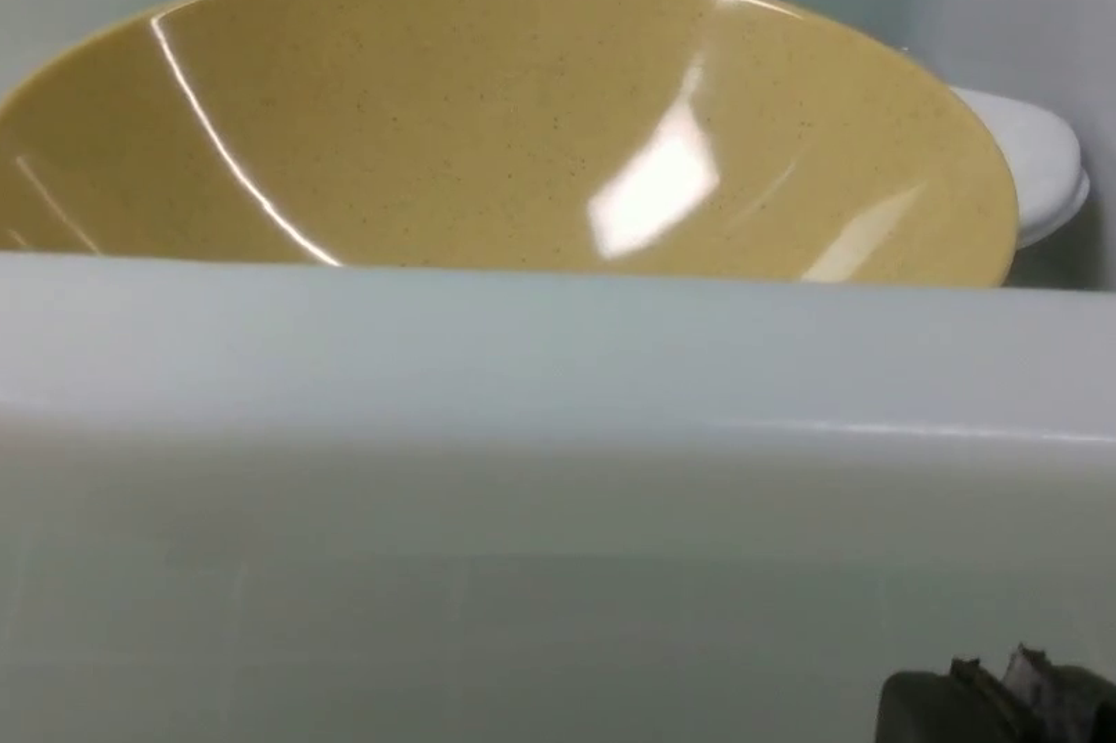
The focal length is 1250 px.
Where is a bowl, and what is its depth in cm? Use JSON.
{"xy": [479, 114], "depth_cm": 35.3}
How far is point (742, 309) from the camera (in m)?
0.138
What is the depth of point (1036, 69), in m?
0.472
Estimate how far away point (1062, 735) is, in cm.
10.1
